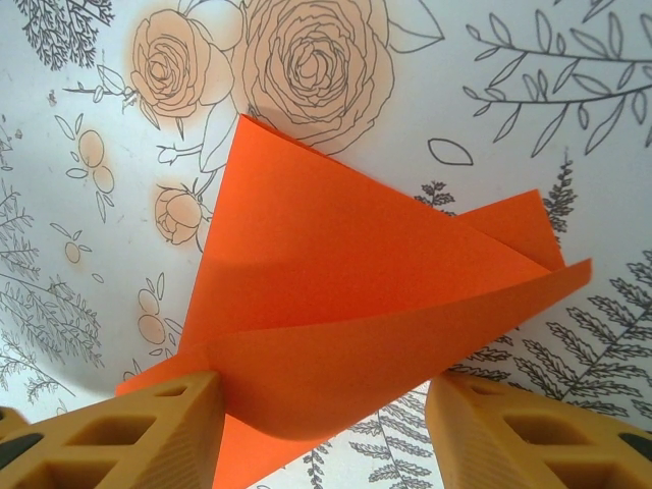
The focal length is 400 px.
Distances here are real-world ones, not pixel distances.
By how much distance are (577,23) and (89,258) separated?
152 millimetres

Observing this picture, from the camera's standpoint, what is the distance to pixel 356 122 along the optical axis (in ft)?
0.28

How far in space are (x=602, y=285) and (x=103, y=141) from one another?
13.4 cm

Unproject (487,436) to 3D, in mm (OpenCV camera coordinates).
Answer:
(26, 32, 66)

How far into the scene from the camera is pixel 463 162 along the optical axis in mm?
77

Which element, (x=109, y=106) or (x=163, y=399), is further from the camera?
(x=109, y=106)

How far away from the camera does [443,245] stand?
0.08 metres

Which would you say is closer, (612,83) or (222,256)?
(612,83)

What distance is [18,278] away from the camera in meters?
0.17

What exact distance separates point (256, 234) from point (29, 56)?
0.10m

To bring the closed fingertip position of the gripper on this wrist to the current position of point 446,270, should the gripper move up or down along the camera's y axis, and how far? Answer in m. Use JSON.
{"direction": "up", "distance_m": 0.029}

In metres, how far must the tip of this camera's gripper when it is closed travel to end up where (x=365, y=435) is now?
0.02

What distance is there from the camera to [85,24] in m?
0.11

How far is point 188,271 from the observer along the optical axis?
0.12 m

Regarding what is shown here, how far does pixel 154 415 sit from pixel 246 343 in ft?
0.07

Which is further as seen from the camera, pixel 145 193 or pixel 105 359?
pixel 105 359

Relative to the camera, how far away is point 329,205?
0.09 m

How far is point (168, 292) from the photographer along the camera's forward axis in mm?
126

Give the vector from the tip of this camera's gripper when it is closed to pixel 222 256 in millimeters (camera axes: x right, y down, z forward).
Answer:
(-29, -31, 15)

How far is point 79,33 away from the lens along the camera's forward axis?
115 mm

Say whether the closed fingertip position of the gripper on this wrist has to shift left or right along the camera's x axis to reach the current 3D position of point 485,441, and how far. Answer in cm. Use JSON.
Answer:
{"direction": "right", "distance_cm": 2.6}

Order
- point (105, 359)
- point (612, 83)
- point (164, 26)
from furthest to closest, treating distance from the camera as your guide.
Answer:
1. point (105, 359)
2. point (164, 26)
3. point (612, 83)

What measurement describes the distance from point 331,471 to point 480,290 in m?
0.07

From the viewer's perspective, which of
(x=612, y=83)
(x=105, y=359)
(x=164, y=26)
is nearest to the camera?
(x=612, y=83)

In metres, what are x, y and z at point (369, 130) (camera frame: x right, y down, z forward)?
(0.009, -0.024, 0.084)

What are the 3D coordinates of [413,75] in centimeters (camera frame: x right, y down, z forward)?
(1.7, -3.2, 7.7)

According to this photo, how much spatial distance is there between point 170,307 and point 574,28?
0.12 metres
